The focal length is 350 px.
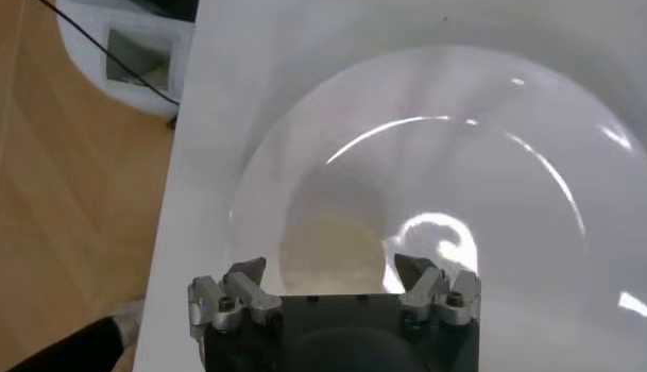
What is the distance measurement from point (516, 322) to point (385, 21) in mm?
256

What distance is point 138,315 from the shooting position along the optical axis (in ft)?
3.503

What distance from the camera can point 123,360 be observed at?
3.559 feet

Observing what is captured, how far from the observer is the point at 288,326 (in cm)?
14.9

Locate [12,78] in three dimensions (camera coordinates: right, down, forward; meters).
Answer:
(-1.068, -0.369, 1.189)

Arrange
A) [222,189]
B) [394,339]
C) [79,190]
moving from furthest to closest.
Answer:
[79,190], [222,189], [394,339]

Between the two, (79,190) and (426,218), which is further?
(79,190)

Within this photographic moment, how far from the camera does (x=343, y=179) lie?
274mm

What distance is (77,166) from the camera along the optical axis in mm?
1166

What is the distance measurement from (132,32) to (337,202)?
33.22 inches

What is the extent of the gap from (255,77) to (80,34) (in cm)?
84.1

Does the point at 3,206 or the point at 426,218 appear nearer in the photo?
the point at 426,218

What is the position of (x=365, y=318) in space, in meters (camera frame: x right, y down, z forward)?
(0.019, 0.058, 0.154)

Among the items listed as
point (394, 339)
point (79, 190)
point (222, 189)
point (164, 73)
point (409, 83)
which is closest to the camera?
point (394, 339)

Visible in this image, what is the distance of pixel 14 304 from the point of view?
119.6 cm

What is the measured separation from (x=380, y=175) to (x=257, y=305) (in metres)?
0.152

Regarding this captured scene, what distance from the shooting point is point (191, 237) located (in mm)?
295

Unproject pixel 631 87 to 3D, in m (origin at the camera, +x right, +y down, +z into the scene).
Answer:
(0.230, -0.073, 0.260)

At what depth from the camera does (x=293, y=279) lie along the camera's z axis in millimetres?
278

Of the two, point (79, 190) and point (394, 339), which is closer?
point (394, 339)

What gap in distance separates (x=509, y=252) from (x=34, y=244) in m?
1.470

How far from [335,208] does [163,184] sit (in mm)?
1011

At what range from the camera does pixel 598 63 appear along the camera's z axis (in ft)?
0.860
